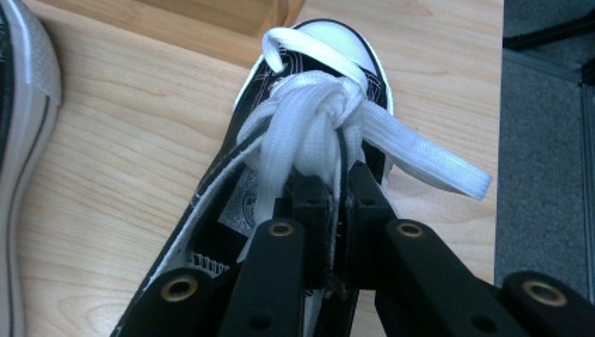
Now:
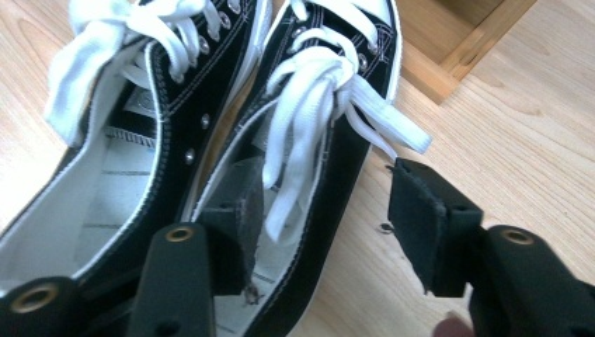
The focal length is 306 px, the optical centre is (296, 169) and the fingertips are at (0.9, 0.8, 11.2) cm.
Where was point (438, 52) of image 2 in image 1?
[250, 26]
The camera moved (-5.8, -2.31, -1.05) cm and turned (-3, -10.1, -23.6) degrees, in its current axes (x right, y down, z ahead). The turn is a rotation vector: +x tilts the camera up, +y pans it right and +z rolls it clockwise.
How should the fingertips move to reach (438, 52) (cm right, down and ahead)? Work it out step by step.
Same point in image 1: (250, 26)
Lens distortion: small
Corrected for the turn = (250, 26) rotated by (3, 10.1, 23.6) degrees = (369, 10)
Parallax in x = 369 - 438 = -69 px
Pixels from centre = 369 - 296 = 73 px
Depth = (focal length · move right - pixels from centre · move ahead) / parallax = (306 · (-5.8) - 73 · (-1.05)) / (-69) = (-1774.8 - (-76.65)) / (-69) = -1698.15 / (-69) = 24.6 cm
Right of the camera = (x - centre x) · depth / focal length = (438 - 296) · 24.6 / 306 = 11.4 cm
Down from the camera = (y - centre y) · depth / focal length = (52 - 169) · 24.6 / 306 = -9.4 cm
From the fingertips = (right, down, depth) - fingertips = (11.4, -9.4, 24.6) - (0.9, 0.8, 11.2) = (10.5, -10.2, 13.4) cm
Between the fingers? no
